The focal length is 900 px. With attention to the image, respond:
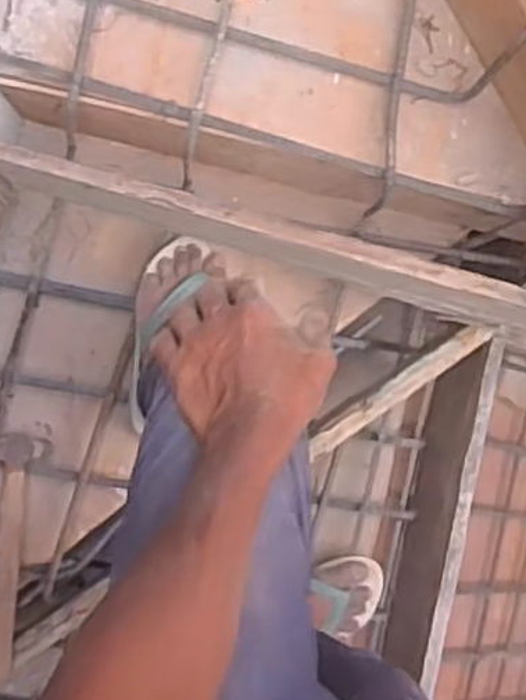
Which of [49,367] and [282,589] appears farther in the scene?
[49,367]

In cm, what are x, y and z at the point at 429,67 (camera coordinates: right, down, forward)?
(19.0, -32.2, 101.0)

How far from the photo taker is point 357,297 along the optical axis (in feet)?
3.82

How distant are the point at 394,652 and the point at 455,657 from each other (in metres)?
0.32

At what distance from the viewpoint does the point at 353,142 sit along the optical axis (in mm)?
995

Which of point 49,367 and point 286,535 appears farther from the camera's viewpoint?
point 49,367

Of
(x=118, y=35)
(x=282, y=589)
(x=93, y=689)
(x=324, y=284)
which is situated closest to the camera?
(x=93, y=689)

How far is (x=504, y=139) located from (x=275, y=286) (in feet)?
1.09

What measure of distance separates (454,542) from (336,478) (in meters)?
0.19

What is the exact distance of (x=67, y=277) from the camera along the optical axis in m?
1.17

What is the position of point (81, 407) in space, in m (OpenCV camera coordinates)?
(-0.235, 0.074, 1.171)

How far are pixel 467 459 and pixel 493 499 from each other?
0.42 metres

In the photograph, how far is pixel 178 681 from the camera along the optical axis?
0.43m

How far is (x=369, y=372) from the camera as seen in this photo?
4.484ft

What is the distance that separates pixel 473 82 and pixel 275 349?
56.5 centimetres

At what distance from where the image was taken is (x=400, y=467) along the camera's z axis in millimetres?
1426

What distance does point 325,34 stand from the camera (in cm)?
102.7

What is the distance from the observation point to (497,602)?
1.73 m

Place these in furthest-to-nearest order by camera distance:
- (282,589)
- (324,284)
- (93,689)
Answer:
(324,284) → (282,589) → (93,689)

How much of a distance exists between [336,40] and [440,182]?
208mm

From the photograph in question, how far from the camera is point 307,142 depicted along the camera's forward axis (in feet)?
3.29

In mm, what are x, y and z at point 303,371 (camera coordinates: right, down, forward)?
(27, 14, 609)

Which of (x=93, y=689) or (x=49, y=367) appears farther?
(x=49, y=367)
